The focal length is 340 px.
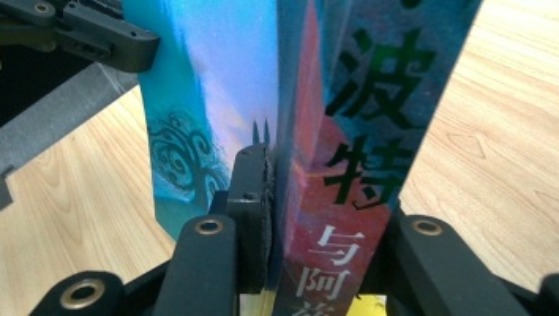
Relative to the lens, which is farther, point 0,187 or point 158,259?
point 0,187

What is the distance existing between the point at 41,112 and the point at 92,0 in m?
1.538

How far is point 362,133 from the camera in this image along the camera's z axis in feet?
0.171

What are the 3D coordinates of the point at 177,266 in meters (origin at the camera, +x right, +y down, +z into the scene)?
(-0.018, 0.019, 0.060)

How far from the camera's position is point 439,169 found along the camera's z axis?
10.26 inches

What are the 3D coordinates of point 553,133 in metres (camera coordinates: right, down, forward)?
(0.202, -0.018, 0.257)

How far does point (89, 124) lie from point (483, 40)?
1.345 feet

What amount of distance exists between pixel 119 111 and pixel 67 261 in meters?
0.165

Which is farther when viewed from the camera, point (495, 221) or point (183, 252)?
point (495, 221)

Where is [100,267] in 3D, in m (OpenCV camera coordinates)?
(-0.147, 0.090, 0.277)

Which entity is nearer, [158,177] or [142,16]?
[142,16]

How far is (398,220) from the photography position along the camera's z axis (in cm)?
7.5

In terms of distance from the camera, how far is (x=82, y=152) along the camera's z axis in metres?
0.351

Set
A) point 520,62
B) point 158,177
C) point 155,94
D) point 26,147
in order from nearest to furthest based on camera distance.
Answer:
point 155,94 → point 158,177 → point 520,62 → point 26,147

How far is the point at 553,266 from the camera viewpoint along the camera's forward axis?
0.213 meters

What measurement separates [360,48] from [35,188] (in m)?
0.395

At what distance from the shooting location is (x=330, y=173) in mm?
56

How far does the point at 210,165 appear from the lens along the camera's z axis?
0.578ft

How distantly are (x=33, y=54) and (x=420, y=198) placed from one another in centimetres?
140.1

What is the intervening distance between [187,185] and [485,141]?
223mm

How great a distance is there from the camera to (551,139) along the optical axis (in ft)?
0.836

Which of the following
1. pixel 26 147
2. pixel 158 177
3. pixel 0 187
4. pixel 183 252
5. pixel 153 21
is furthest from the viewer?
pixel 26 147

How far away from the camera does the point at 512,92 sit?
0.926ft
